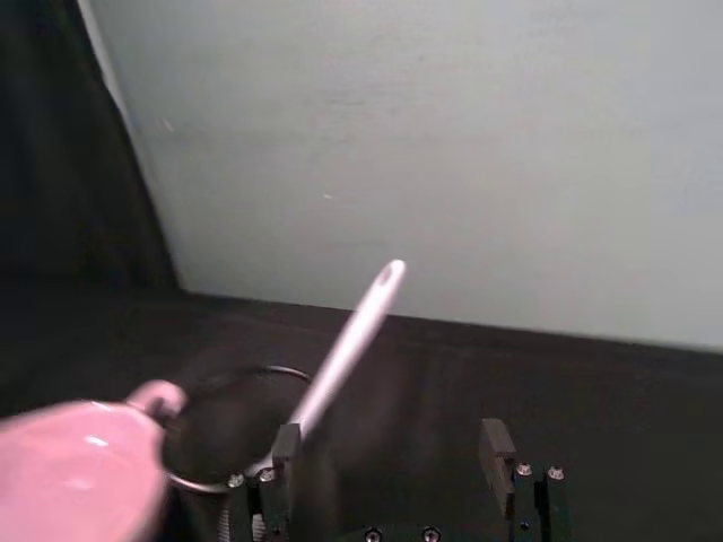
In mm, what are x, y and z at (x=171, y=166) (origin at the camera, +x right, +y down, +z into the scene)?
(-385, -213, 898)

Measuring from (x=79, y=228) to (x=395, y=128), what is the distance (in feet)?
2.150

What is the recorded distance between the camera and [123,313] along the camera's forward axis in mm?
559

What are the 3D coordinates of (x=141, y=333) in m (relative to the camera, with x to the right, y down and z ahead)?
(-0.254, 0.072, 0.513)

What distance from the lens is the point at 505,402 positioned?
366 millimetres

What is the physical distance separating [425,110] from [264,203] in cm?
35.5

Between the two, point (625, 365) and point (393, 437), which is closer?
point (393, 437)

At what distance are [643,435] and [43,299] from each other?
0.731 m

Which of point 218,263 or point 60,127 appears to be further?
point 218,263

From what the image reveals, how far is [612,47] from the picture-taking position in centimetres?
56.7

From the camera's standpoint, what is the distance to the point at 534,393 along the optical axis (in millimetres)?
370

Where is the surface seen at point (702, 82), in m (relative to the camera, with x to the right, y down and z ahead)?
(0.429, -0.238, 0.555)

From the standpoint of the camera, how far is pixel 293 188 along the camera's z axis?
0.821m

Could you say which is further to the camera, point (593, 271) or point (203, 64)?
point (203, 64)

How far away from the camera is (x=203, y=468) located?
0.265 meters

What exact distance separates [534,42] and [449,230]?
0.302m

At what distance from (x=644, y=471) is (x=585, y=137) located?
479mm

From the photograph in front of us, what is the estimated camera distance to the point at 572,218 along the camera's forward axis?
0.684 metres

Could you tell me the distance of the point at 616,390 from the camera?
0.360 metres

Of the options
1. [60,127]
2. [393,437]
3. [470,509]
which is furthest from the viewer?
[60,127]

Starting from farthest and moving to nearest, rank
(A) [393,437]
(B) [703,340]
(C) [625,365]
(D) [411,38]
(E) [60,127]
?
(E) [60,127]
(B) [703,340]
(D) [411,38]
(C) [625,365]
(A) [393,437]

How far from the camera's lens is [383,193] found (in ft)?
2.511

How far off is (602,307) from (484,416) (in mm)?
487
